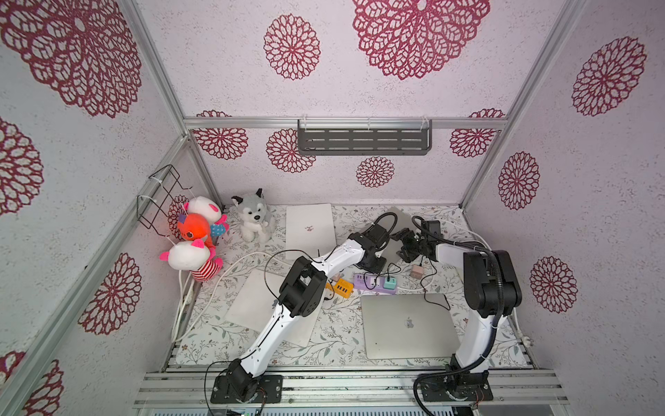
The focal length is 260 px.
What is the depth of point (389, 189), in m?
1.223
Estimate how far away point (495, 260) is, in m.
0.596
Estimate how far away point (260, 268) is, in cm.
102.0
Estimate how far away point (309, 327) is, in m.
0.867
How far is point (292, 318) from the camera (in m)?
0.634
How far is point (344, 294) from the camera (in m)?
0.930
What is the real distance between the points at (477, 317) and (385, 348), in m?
0.344
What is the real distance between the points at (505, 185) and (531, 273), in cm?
34.6
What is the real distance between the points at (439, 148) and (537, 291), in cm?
62.0
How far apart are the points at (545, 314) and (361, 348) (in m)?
0.593
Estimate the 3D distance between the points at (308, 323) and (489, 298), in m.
0.556
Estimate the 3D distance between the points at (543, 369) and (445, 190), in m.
0.763
